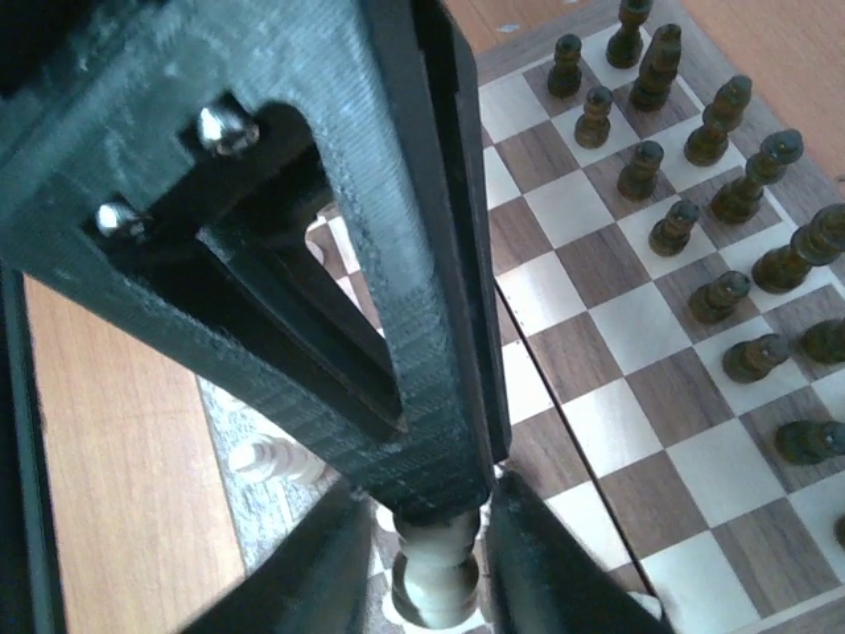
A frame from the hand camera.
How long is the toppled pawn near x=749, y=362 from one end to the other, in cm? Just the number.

2.5

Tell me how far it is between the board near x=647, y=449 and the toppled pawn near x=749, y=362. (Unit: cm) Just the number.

4.8

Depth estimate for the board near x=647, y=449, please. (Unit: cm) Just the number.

19.6

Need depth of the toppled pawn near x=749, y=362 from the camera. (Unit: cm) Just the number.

18.3

